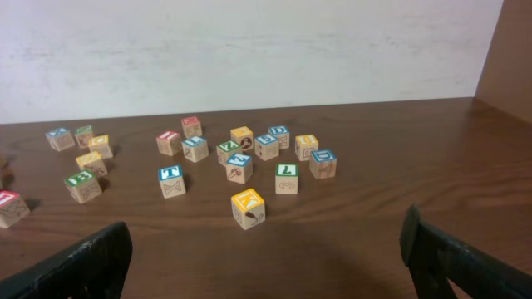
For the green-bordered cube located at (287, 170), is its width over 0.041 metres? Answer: no
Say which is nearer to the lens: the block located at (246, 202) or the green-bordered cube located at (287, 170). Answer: block
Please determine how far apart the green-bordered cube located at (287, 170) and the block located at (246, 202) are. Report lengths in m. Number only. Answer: 0.077
